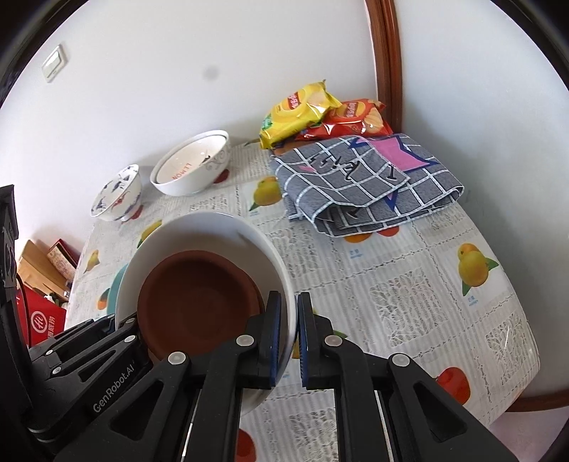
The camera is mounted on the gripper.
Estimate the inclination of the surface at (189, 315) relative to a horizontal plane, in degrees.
30 deg
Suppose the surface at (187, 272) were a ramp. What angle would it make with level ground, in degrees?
47 deg
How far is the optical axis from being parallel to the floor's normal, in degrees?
40 deg
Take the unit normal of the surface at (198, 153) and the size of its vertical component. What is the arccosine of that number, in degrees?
51 deg
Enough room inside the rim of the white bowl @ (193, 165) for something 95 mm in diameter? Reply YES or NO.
YES
